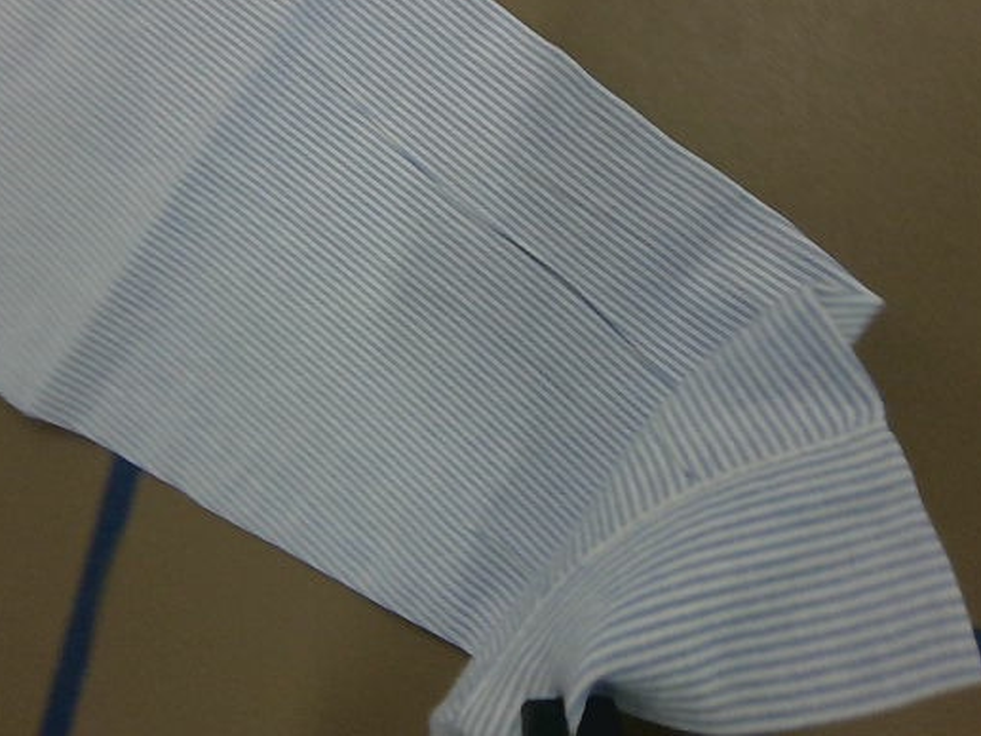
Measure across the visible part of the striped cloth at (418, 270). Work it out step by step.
Real span: about 16.3 cm
Edges: (232, 520), (573, 65)
Span in pixels = sqrt((573 - 232)^2 + (520 - 65)^2) = 569 px
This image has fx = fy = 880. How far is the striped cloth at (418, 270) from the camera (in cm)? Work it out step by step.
Depth = focal length * real span / span in pixels = 880 * 16.3 / 569 = 25.2 cm
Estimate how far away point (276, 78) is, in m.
0.264
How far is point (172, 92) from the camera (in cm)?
26.8
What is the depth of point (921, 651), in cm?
16.6
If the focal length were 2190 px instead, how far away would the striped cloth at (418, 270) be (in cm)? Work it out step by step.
Depth = focal length * real span / span in pixels = 2190 * 16.3 / 569 = 62.7 cm
